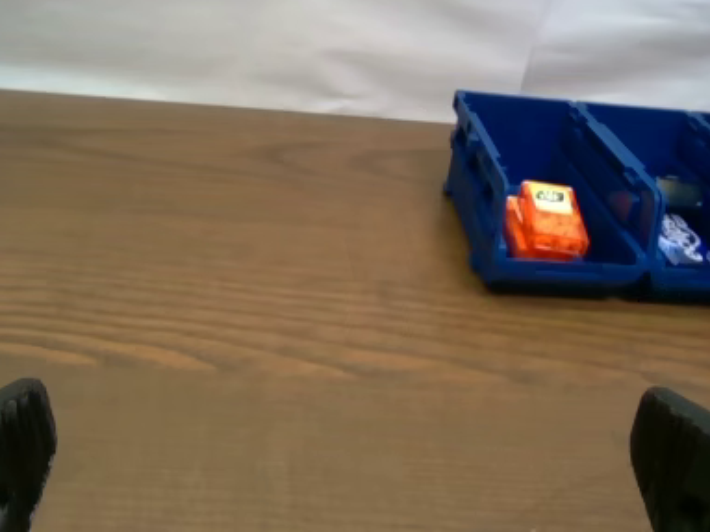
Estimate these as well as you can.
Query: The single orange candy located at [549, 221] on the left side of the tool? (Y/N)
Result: N
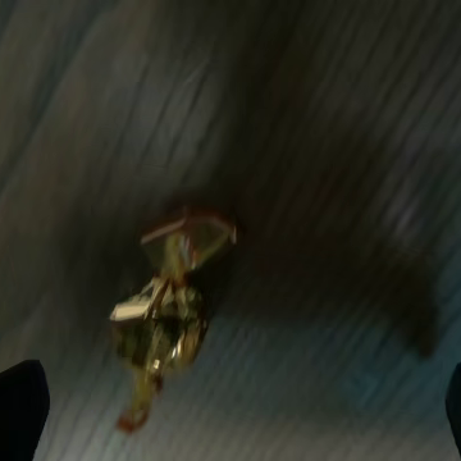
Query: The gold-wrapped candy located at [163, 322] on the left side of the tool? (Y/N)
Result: Y
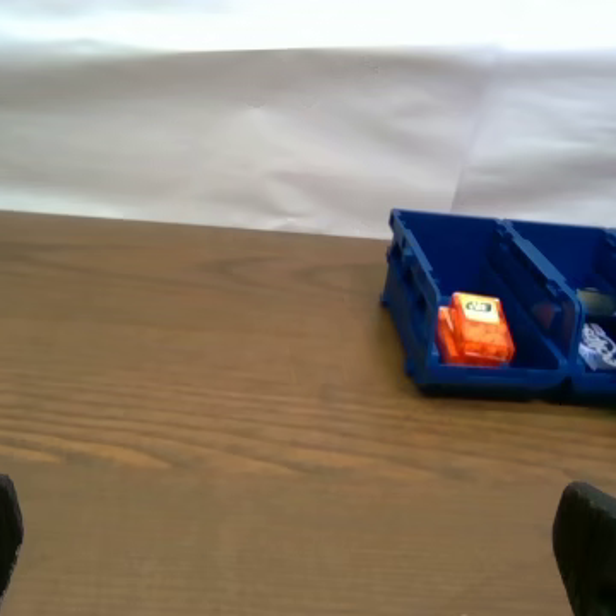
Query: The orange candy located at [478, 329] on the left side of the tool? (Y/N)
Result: N
